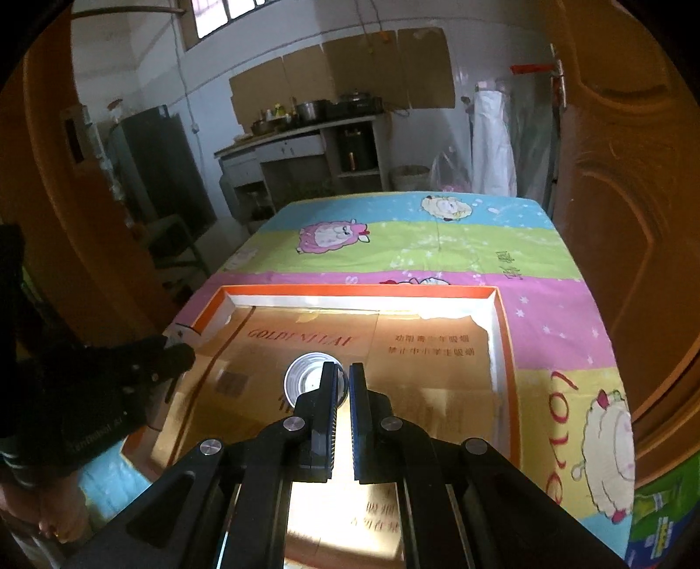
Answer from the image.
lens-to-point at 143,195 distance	185.1 cm.
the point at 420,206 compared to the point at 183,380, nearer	The point at 183,380.
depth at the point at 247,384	22.0 cm.
